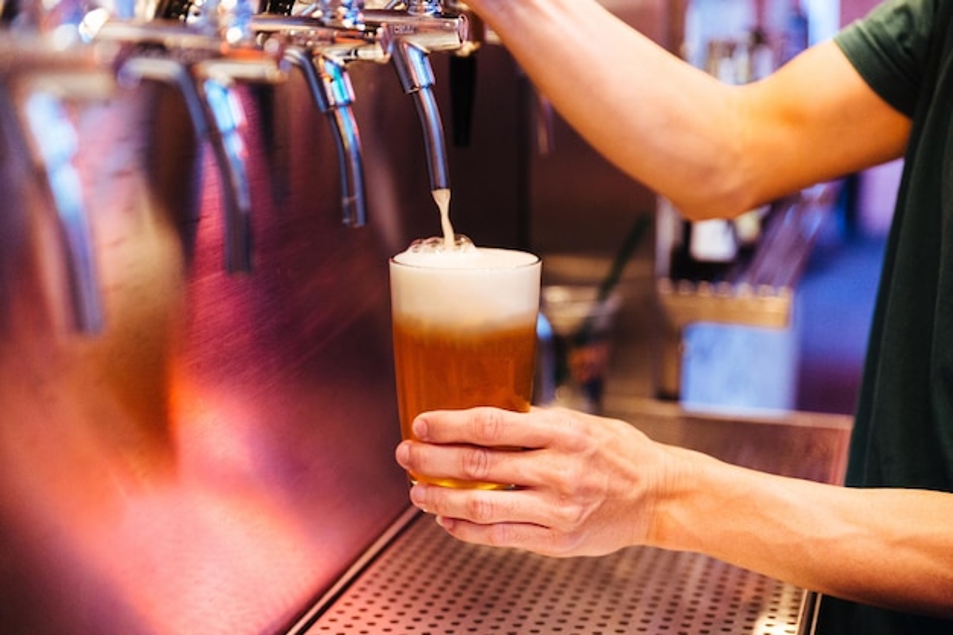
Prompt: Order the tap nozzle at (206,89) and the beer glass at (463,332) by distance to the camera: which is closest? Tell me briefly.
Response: The tap nozzle, by the look of it.

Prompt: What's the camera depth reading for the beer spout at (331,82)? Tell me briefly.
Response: Roughly 0.922 metres from the viewpoint.

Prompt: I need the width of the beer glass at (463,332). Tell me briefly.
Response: Best guess: 0.085 metres.

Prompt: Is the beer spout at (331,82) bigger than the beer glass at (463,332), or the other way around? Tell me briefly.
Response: It'd be the beer glass.

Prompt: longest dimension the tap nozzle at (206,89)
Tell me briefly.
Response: Roughly 0.136 metres at its longest.

